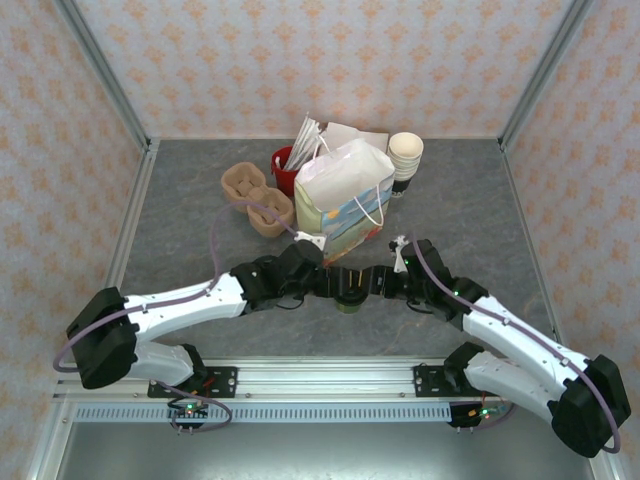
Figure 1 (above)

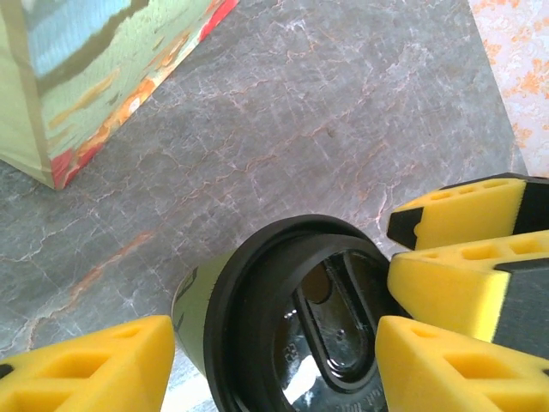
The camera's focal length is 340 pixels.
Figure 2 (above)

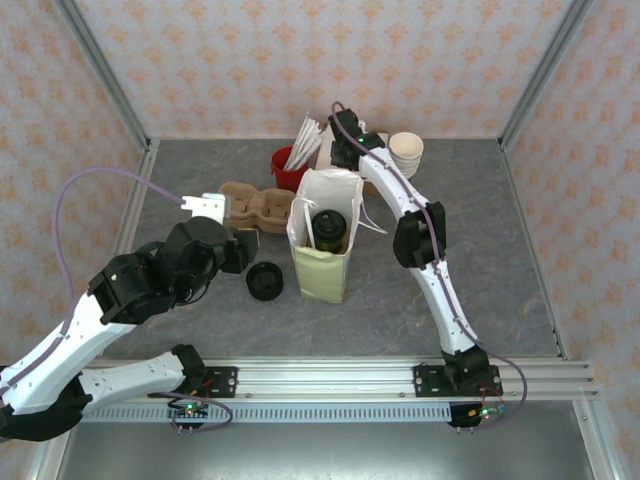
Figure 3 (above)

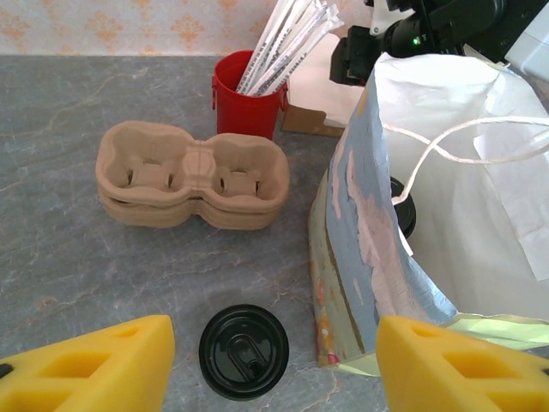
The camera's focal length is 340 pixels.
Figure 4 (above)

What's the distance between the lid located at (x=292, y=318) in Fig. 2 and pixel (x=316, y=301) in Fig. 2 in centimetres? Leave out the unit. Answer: 1.2
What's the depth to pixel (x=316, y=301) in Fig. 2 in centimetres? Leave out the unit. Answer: 11.5
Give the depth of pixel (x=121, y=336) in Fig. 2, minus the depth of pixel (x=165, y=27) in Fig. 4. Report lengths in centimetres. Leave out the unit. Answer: -51.8
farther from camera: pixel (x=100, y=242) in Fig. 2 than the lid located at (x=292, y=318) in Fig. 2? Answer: Yes.
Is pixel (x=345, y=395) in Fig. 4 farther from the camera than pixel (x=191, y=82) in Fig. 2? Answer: Yes.
